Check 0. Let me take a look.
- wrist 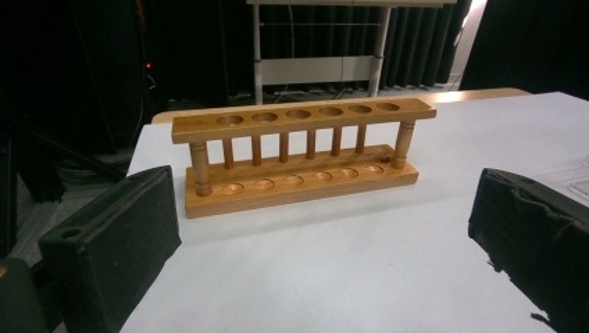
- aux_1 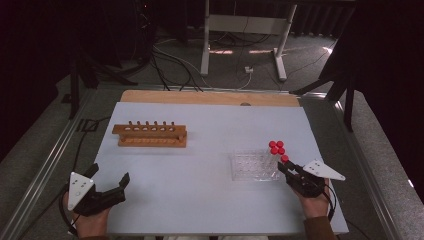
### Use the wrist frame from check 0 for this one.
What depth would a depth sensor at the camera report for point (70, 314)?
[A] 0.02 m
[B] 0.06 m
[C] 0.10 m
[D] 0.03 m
[B] 0.06 m

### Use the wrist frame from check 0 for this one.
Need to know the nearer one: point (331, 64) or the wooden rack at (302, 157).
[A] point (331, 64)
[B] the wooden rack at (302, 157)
[B] the wooden rack at (302, 157)

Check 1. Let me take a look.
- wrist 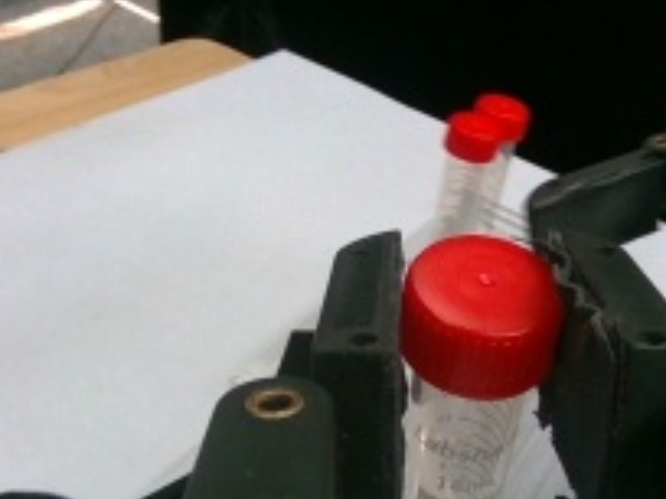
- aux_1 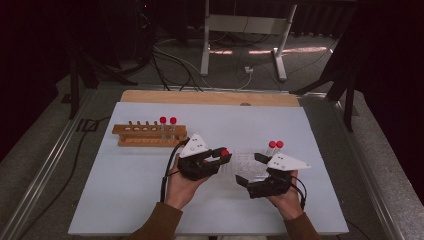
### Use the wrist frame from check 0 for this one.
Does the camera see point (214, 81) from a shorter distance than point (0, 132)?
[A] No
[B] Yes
[A] No

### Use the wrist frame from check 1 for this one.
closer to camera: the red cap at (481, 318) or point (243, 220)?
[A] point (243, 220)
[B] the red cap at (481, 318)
[B] the red cap at (481, 318)

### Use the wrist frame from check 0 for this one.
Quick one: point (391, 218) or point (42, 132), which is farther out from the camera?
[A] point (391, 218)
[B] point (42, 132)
[B] point (42, 132)

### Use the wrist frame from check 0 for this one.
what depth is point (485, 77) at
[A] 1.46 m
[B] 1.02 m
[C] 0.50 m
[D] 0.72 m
[A] 1.46 m

